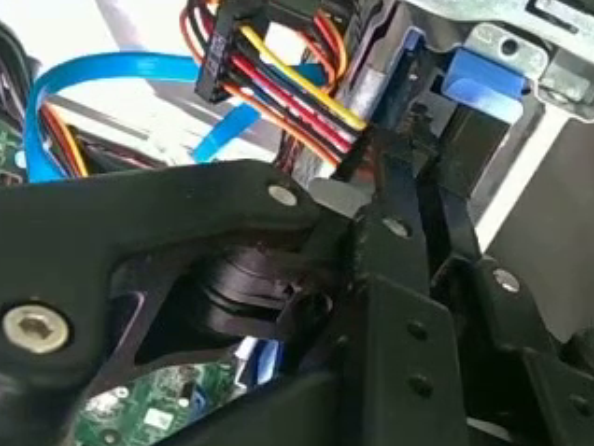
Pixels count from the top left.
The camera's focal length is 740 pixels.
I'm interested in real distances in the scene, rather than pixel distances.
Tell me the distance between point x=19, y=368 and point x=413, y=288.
2.1 in
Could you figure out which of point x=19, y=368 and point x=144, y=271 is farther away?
Point x=144, y=271
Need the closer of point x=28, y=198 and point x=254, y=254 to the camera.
Point x=28, y=198
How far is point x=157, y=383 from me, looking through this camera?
15.1 in
